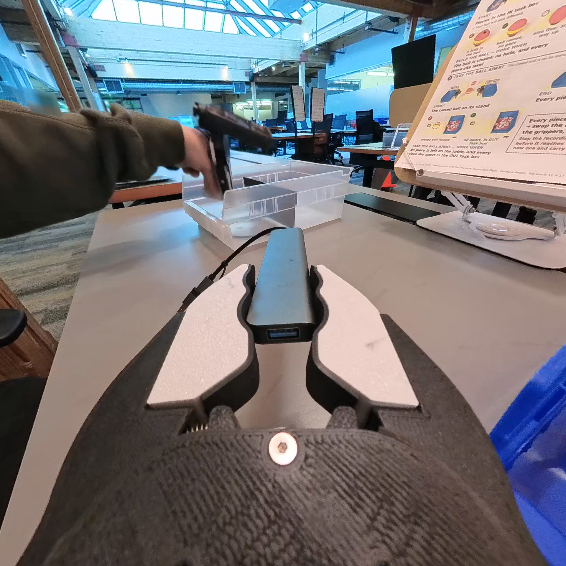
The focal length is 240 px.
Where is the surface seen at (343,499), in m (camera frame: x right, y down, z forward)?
(0.011, 0.039, 0.043)

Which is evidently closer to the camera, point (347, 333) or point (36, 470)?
point (347, 333)

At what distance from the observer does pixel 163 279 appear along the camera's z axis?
1.123ft

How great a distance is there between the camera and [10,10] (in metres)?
4.23

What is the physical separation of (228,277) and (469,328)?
254mm

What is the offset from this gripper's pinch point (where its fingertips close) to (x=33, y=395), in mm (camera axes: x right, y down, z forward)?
(-277, 133, 119)

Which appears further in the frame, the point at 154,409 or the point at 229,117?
the point at 229,117

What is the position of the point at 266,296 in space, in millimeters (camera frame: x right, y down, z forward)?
(-8, 6, 111)

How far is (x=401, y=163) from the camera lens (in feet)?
1.37

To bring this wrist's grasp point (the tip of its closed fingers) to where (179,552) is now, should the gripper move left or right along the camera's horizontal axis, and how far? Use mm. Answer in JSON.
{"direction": "left", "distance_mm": 17}

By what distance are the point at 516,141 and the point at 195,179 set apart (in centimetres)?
52.2

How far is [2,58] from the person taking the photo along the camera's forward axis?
4246 mm

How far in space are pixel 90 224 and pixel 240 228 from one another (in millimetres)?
3393

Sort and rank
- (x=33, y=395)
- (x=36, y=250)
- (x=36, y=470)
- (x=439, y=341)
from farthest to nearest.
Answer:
1. (x=36, y=250)
2. (x=33, y=395)
3. (x=439, y=341)
4. (x=36, y=470)

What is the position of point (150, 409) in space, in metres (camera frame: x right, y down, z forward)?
(-0.034, 0.033, 0.061)

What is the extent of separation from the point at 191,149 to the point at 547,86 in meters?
0.49

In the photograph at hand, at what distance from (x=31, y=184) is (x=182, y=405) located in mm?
382

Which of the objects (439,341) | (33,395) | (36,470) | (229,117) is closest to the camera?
(36,470)

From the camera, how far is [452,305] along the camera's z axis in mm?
271

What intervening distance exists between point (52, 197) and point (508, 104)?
2.016ft

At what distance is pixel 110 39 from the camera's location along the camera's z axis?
16.368 feet

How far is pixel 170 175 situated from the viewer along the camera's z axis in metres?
0.87

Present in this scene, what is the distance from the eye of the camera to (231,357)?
0.244ft

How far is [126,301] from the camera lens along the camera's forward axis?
300 mm

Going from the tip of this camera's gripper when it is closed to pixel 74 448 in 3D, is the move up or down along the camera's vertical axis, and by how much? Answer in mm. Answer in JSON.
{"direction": "down", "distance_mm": 45}

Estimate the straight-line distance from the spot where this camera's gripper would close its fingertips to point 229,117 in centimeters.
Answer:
36.0
